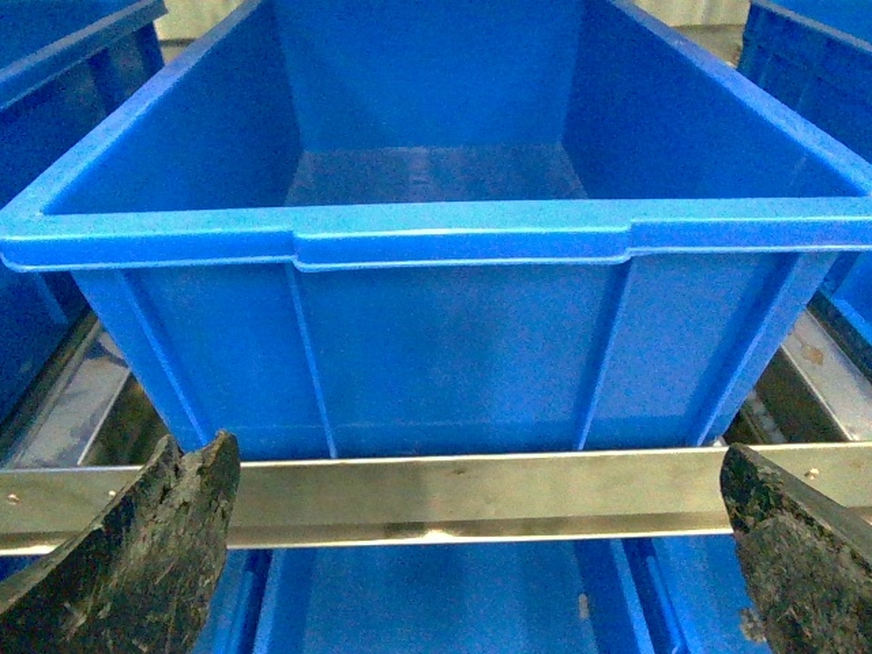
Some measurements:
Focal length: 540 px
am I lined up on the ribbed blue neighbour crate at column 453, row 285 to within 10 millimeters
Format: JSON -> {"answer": false}
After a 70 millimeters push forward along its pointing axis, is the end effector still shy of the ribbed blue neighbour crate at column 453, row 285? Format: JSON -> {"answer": true}
